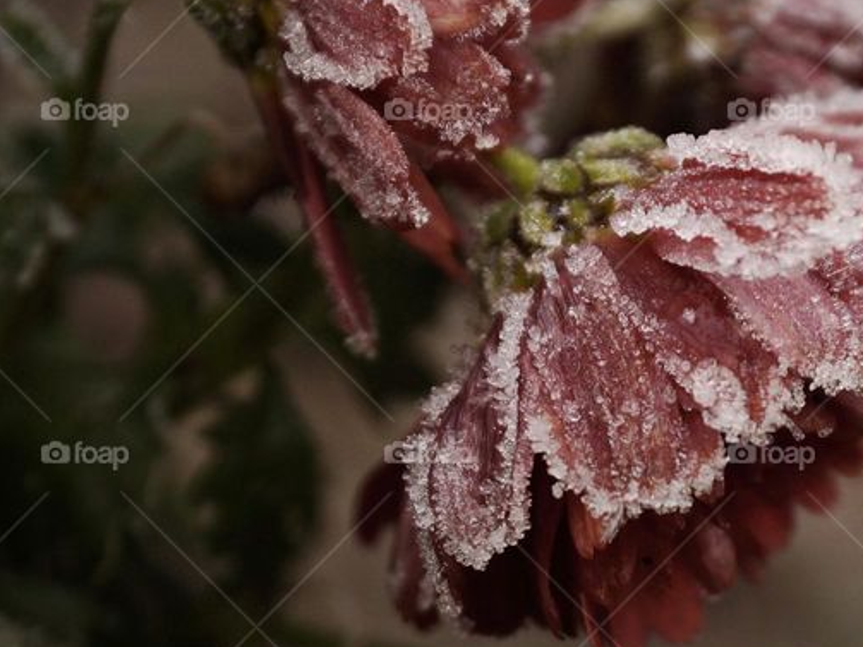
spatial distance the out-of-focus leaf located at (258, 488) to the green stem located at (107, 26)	41 millimeters.
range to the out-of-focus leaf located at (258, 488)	164 millimeters.
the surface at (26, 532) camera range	165 millimeters.
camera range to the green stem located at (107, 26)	138 millimeters.
